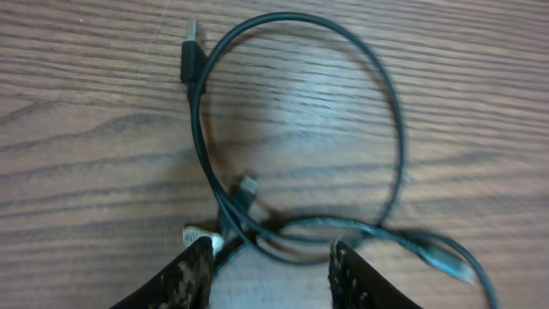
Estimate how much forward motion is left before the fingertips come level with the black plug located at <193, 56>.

Approx. 6.6 centimeters

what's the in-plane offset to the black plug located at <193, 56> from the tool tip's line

Left 3.7 centimeters, up 5.7 centimeters

